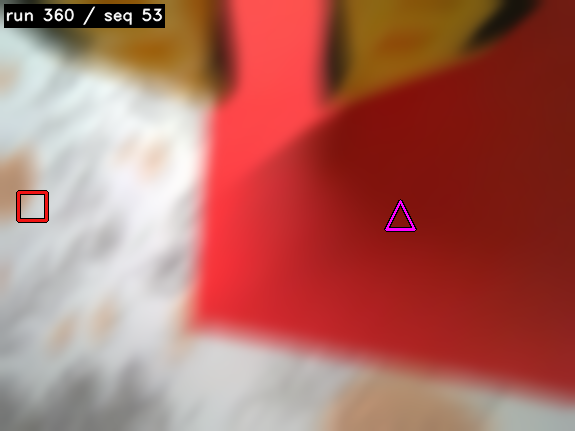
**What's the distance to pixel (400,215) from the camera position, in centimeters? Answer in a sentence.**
Pixel (400,215) is at a depth of 9.3 centimeters.

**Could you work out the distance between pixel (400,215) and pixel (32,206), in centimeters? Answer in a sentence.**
The actual distance between pixel (400,215) and pixel (32,206) is close to 18.1 centimeters.

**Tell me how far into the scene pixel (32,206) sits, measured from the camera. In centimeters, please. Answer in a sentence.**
The photo places pixel (32,206) at a depth of 17.8 centimeters.

